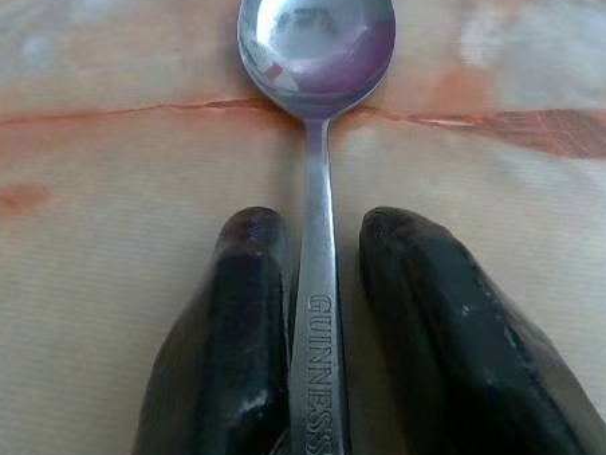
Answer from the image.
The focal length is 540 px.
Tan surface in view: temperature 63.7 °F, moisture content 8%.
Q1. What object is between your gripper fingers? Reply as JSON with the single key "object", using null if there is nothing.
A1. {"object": "spoon"}

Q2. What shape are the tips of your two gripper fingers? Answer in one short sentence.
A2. The tips are rounded.

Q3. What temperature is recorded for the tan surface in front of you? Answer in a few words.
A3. 63.7 °F

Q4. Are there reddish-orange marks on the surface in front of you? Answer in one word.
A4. Yes

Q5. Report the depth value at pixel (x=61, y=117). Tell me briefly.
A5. About 0.127 metres from the camera.

